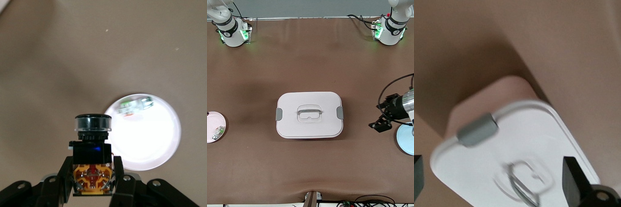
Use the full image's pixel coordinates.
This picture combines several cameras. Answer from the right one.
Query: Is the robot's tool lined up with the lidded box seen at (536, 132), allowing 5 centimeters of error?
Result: no
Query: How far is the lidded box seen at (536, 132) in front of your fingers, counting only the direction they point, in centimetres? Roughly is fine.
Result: 22 centimeters
